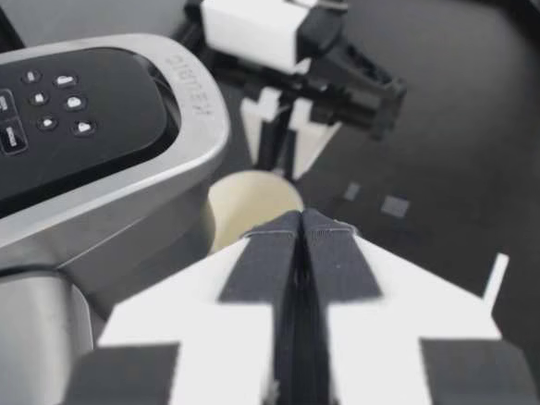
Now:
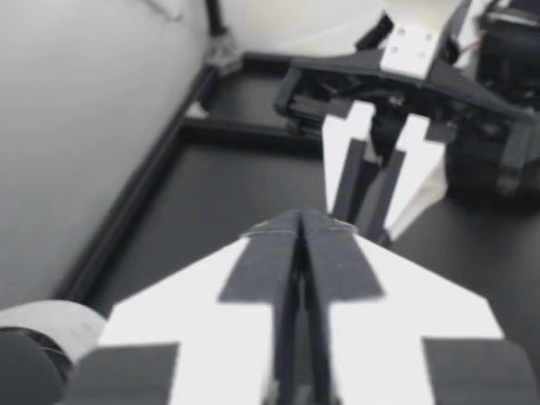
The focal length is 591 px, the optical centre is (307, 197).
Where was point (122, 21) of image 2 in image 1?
out of view
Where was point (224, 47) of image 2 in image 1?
out of view
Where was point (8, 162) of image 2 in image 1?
out of view
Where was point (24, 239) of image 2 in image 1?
[116, 23]
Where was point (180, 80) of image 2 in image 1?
out of view
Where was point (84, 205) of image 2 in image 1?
[170, 3]
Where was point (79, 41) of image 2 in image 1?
out of view
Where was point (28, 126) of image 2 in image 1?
out of view
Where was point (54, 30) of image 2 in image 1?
out of view
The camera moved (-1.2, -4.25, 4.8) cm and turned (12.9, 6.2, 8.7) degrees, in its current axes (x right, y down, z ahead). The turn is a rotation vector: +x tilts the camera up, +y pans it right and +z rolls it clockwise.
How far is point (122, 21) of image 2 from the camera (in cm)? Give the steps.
Match in image 1: out of view, so can't triangulate
Estimated depth ~ 58.7 cm
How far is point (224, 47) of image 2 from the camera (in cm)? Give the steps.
Match in image 1: out of view, so can't triangulate
Estimated depth ~ 73.8 cm
